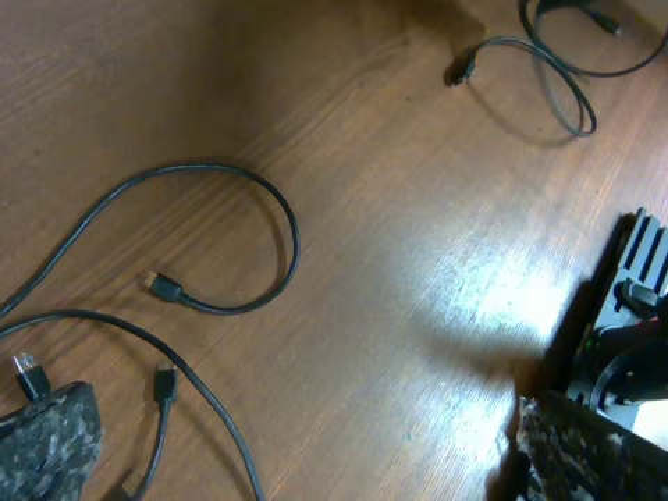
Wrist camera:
Estimate how far from the lens the point at 624,412 is. (in centimeters) about 39.5 centimeters
Distance of the point at 206,36 from the lens (centimeters)? about 43.2 centimeters
Depth estimate for the point at 455,358, please. (in centimeters) about 39.8 centimeters
How far off is the point at 340,120 from whoever took this picture (centimeters)? about 44.8 centimeters
I want to know how far the point at 504,78 is from the camera. (in centimeters) about 54.4 centimeters
